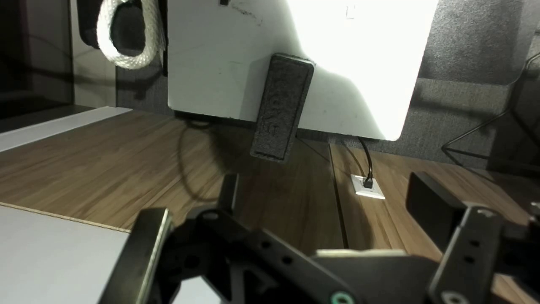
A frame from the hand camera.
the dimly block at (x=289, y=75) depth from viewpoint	358 millimeters
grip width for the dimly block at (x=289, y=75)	50 millimeters
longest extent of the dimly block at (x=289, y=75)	129 millimeters
